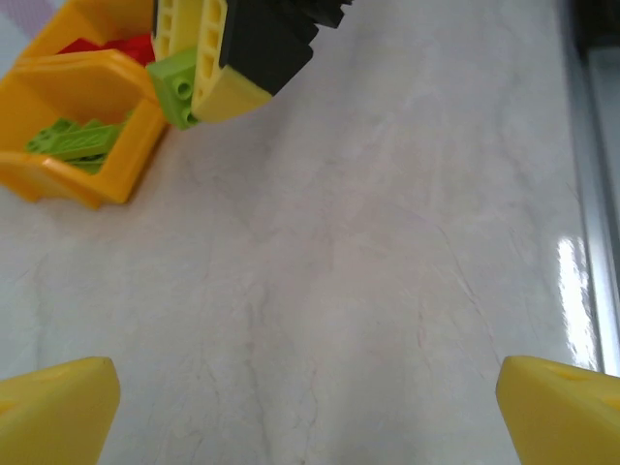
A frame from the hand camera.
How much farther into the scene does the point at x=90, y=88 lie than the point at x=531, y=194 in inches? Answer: 4.7 inches
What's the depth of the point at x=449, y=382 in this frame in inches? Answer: 8.5 inches
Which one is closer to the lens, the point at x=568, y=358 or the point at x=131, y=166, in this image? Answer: the point at x=568, y=358
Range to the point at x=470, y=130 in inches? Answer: 11.6 inches
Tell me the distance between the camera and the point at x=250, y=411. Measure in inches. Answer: 9.3 inches
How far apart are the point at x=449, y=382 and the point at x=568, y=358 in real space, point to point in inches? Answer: 2.5 inches
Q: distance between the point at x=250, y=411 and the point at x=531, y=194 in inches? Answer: 9.2 inches
